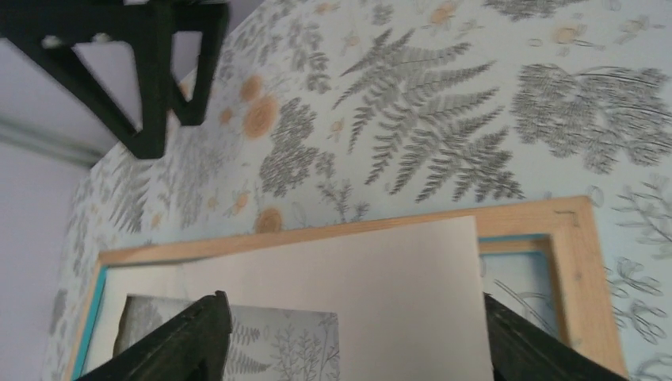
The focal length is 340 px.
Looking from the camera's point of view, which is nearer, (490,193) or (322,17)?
(490,193)

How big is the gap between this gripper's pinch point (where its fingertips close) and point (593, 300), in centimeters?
9.7

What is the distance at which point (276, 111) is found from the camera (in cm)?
29.8

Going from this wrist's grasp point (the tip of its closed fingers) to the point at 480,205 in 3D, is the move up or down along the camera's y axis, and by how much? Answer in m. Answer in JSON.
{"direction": "up", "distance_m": 0.026}

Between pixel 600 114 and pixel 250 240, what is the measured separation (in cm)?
21.2

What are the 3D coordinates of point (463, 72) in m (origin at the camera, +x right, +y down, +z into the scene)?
(0.076, -0.070, 0.205)

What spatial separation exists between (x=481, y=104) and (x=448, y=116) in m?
0.019

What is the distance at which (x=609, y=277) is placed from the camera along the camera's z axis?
0.456ft

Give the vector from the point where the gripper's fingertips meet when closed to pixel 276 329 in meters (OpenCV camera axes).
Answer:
(-0.042, 0.058, 0.132)

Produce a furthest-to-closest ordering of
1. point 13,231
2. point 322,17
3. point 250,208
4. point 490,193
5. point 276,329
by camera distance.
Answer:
point 13,231
point 322,17
point 250,208
point 276,329
point 490,193

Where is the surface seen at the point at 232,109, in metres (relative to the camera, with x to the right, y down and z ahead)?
(-0.103, -0.078, 0.338)

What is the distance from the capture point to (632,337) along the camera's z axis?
13.0 centimetres

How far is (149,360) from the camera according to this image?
60 millimetres

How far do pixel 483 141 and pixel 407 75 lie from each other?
0.073 m

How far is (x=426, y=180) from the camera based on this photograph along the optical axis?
0.198 metres

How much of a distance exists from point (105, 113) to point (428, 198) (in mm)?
172

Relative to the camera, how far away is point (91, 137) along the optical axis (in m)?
0.542

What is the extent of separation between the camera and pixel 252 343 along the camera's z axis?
0.236m

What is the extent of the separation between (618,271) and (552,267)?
0.025 m

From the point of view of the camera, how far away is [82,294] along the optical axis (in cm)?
40.6

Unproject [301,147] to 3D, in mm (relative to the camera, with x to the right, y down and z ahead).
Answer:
(-28, -33, 266)

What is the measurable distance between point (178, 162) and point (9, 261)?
27.9cm

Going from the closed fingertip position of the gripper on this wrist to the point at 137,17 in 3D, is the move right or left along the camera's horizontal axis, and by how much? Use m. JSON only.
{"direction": "left", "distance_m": 0.083}

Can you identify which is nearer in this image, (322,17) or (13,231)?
(322,17)

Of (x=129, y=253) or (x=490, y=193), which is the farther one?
(x=129, y=253)

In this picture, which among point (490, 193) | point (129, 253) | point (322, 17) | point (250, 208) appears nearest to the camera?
point (490, 193)

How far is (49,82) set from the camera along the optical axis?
0.449m
